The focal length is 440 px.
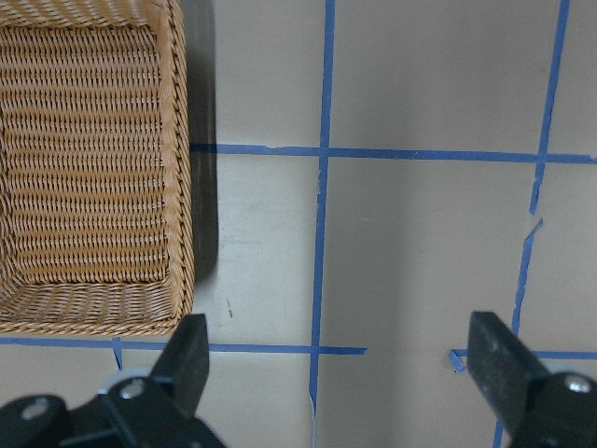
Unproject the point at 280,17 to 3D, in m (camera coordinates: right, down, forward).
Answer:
(-0.026, -0.206, 0.438)

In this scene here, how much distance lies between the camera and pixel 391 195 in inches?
18.86

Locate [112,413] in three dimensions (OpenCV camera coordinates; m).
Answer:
(-0.042, 0.041, 0.094)

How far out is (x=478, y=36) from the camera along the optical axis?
1.461 ft

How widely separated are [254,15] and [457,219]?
30.5cm

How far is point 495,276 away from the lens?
50.2 cm

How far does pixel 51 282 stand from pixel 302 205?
29.2 centimetres

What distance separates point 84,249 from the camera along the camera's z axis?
0.48m

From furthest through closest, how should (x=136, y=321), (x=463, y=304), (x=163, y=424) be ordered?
(x=463, y=304), (x=136, y=321), (x=163, y=424)

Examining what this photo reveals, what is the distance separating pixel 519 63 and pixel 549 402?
44.3 centimetres

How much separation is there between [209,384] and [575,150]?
19.46 inches

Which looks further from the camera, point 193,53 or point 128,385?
point 193,53

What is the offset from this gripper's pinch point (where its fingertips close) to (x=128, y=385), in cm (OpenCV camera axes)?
(-5.3, -0.1, -5.7)

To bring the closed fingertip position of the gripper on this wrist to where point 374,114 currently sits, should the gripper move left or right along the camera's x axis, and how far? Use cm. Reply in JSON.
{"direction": "right", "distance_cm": 6.1}

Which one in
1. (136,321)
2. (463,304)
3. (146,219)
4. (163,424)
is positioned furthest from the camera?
(463,304)

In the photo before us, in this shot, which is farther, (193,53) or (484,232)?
(484,232)

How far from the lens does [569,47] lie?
1.473 feet

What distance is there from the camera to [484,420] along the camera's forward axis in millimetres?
543

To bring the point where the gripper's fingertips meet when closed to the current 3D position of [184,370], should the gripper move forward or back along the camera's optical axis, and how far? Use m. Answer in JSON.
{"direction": "back", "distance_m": 0.042}

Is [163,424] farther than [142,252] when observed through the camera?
No

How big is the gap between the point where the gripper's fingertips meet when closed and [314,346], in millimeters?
374

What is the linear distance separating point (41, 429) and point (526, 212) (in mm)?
500

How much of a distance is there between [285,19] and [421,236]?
27.1 centimetres

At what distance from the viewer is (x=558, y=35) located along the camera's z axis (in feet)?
1.46

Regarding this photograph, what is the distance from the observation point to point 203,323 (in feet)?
0.46

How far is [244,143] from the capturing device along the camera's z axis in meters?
0.46

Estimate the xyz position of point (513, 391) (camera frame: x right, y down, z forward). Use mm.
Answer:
(55, 45, 115)
